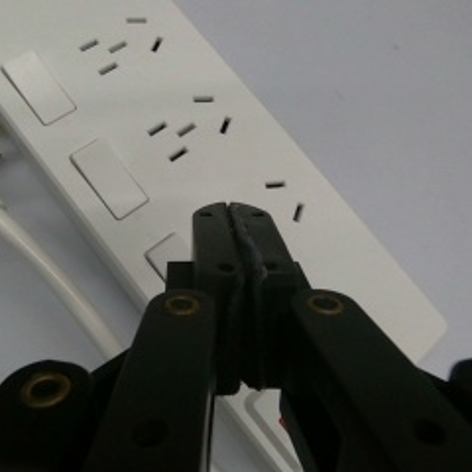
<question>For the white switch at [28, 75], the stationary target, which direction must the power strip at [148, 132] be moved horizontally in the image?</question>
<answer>Left</answer>
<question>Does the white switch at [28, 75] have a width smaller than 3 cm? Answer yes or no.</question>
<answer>Yes</answer>
